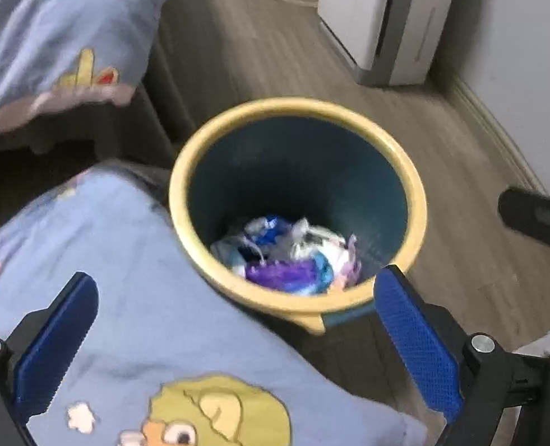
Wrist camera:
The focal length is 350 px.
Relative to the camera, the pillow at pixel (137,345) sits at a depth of 26.9cm.
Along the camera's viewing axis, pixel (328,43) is 99.0cm out.
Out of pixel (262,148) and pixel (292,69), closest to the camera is pixel (262,148).
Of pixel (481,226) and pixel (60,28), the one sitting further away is pixel (481,226).
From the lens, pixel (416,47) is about 78.4cm away.
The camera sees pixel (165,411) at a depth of 24.4cm.
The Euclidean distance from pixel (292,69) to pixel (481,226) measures 63.9cm.
